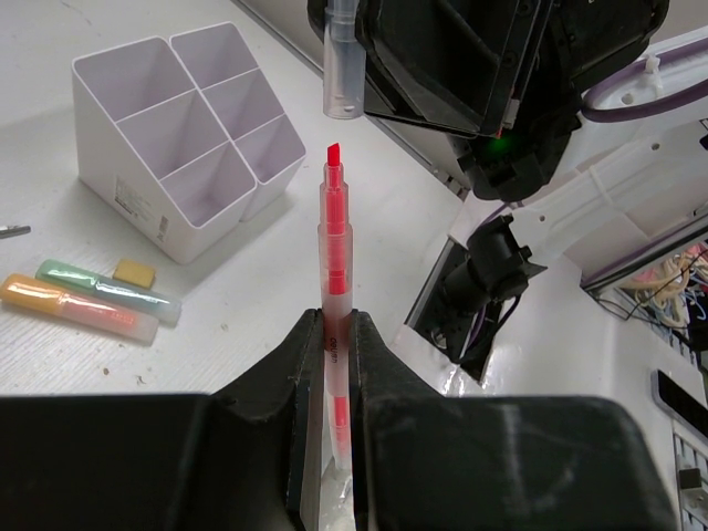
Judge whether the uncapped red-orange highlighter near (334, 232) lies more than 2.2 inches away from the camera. yep
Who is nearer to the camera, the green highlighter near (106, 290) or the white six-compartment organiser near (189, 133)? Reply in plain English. Of the green highlighter near (106, 290) and the white six-compartment organiser near (189, 133), the lower depth value goes to the green highlighter.
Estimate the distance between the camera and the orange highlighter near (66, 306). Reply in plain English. Along the camera's viewing axis, the orange highlighter near (66, 306) is 13.9 inches out.
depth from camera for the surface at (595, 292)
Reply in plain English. The surface at (595, 292) lies at roughly 31.4 inches from the camera.
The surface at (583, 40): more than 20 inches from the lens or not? nope
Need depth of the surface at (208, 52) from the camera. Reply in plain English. The surface at (208, 52) has a depth from the camera of 17.9 inches.
